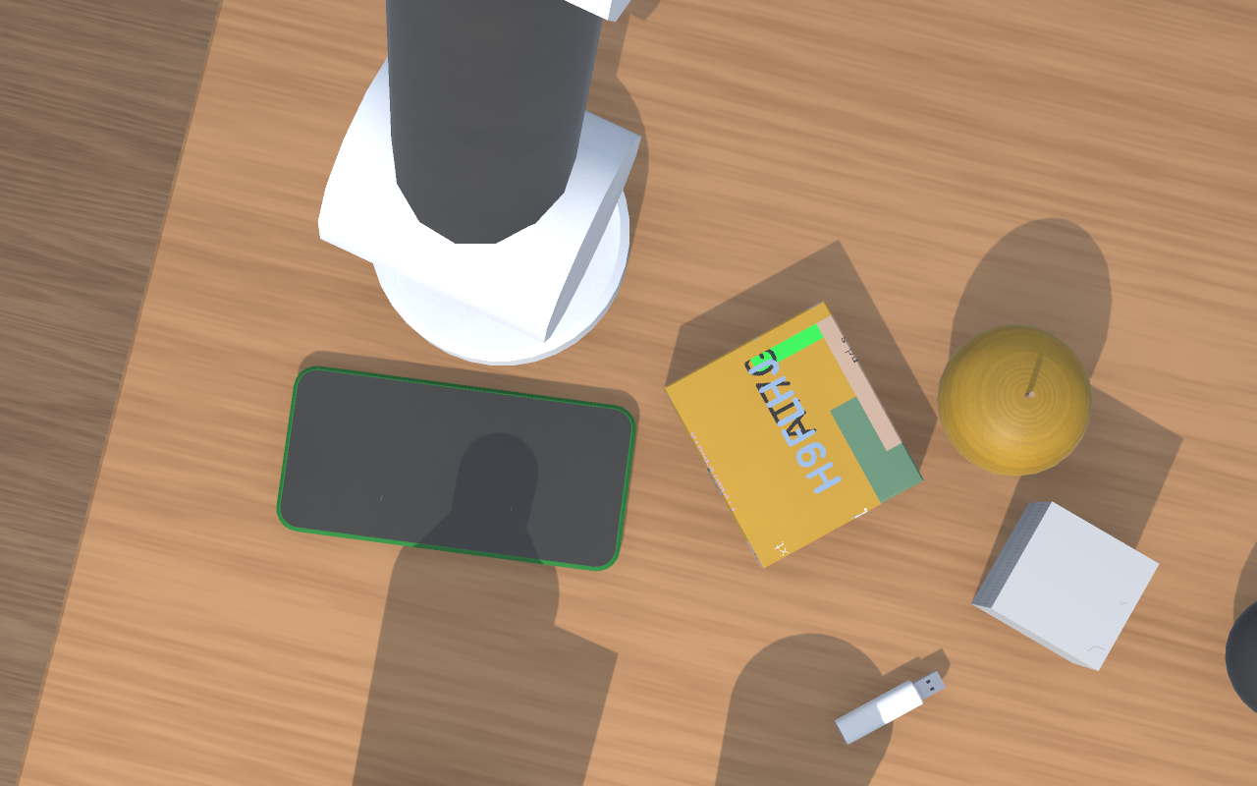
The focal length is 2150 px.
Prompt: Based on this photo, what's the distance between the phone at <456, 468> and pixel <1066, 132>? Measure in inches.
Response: 12.2 in

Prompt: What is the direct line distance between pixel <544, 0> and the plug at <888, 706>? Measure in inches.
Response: 17.7 in

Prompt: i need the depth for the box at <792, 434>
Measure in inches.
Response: 36.3 in

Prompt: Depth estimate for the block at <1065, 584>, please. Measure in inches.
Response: 35.2 in

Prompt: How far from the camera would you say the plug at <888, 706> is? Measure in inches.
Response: 36.6 in

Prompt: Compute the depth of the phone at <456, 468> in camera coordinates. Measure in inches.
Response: 37.0 in

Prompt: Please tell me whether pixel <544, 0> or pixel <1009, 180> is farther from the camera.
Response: Pixel <1009, 180>

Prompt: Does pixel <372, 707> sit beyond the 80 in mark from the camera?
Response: No

